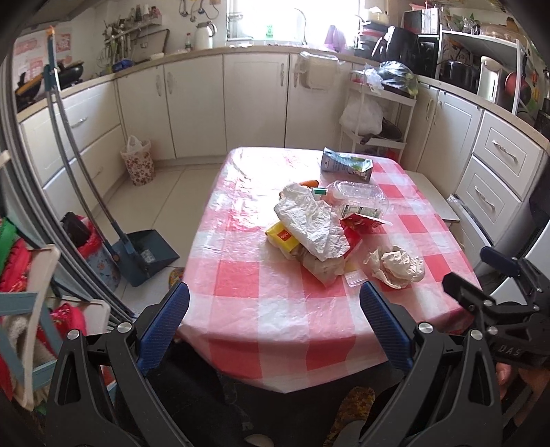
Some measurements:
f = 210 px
what is distance of the point at x=271, y=239 to the camera 29.6 centimetres
Roughly how far is the point at x=271, y=239 from the point at x=174, y=165 in the actual scene? 133.1 centimetres
What's the distance to the point at x=317, y=59 from the camera position? 80.9 centimetres
Q: distance between the point at x=317, y=59 and the point at x=289, y=241? 101.6 centimetres
If you measured straight from the point at x=293, y=119 to the point at x=139, y=97 with a ruler, what would you get? 100.4 centimetres
Need to know if the point at x=293, y=119 is further from the camera than the point at x=326, y=221. Write 1 for yes and 0 for no. 1
